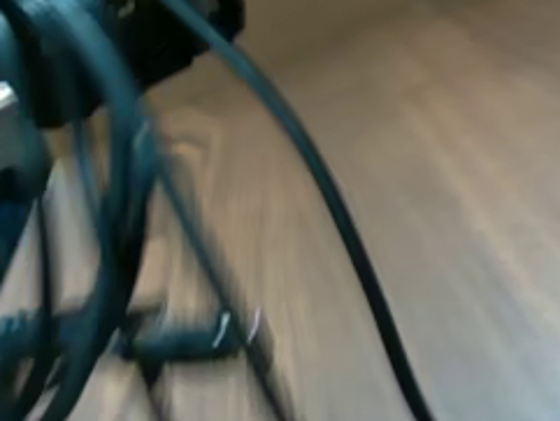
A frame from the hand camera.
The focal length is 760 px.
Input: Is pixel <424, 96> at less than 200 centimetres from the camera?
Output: yep
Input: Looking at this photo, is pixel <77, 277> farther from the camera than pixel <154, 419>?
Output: yep
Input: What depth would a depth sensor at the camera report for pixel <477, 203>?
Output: The distance from the camera to pixel <477, 203> is 52.3 centimetres.
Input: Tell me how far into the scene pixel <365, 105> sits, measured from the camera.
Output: The z-distance from the camera to pixel <365, 105> is 72.8 centimetres.
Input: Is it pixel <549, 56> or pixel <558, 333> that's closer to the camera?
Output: Of pixel <549, 56> and pixel <558, 333>, the camera is closer to pixel <558, 333>.
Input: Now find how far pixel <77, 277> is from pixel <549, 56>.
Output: The distance separating pixel <549, 56> and pixel <77, 277> is roughly 45.9 centimetres.
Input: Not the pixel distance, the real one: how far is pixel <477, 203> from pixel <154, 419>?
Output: The actual distance between pixel <477, 203> and pixel <154, 419> is close to 25.6 centimetres.
